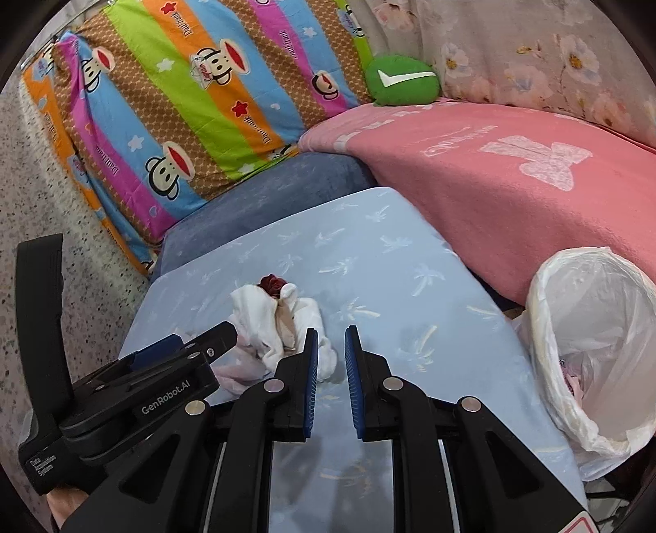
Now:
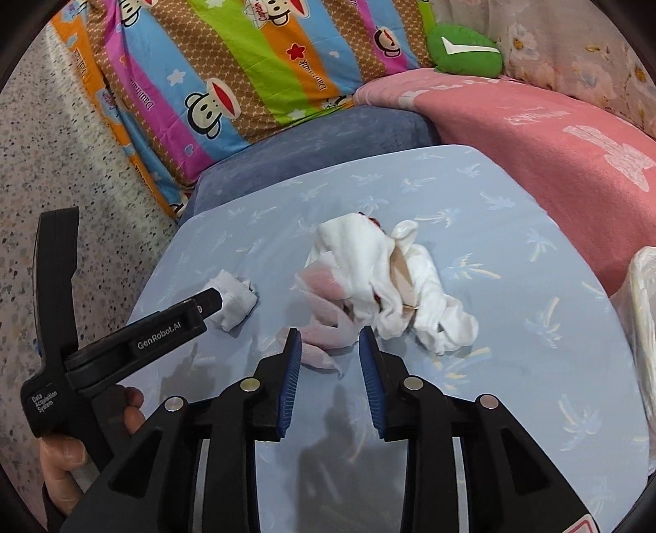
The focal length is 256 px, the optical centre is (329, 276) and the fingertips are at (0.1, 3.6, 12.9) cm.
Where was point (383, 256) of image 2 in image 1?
[268, 314]
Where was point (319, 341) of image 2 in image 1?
[235, 376]
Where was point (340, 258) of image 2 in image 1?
[242, 317]
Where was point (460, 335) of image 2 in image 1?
[328, 368]
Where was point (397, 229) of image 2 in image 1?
[283, 291]
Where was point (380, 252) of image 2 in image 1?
[265, 312]
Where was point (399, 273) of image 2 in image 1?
[284, 324]
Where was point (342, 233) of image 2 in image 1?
[242, 300]
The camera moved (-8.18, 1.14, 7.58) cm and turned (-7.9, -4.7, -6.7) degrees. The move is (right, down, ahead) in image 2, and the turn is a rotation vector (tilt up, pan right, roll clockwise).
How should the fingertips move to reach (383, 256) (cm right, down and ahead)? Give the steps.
In image 1: (268, 314)
Lens distortion: small
With the camera's turn undone = (268, 314) rotated by (7.9, 4.7, 6.7) degrees = (288, 272)
Disparity in x = 288 − 383 = -95 px
Pixels from centre = 288 − 329 = -41 px
Depth = (focal length × move right − pixels from centre × move ahead) / disparity = (256 × (-8.18) − (-41) × 7.58) / (-95) = (-2094.08 − (-310.78)) / (-95) = -1783.3 / (-95) = 18.8 cm
Right of the camera = (x − centre x) × depth / focal length = (383 − 329) × 18.8 / 256 = 4.0 cm
Down from the camera = (y − centre y) × depth / focal length = (256 − 276) × 18.8 / 256 = -1.5 cm
Offset = (right, down, depth) − fingertips = (4.0, -1.5, 18.8) − (0.1, 3.6, 12.9) = (3.9, -5.1, 5.9) cm
If I closed now, would that point be between the fingertips? no
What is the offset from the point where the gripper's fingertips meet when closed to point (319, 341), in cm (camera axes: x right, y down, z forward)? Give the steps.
In image 1: (235, 376)
Lens distortion: too large to triangulate
Depth by eye ≈ 18.8 cm
Right of the camera = (x − centre x) × depth / focal length = (319 − 329) × 18.8 / 256 = -0.7 cm
Down from the camera = (y − centre y) × depth / focal length = (341 − 276) × 18.8 / 256 = 4.8 cm
Offset = (right, down, depth) − fingertips = (-0.7, 4.8, 18.8) − (0.1, 3.6, 12.9) = (-0.8, 1.2, 5.9) cm
If I closed now, would that point be between the fingertips? no
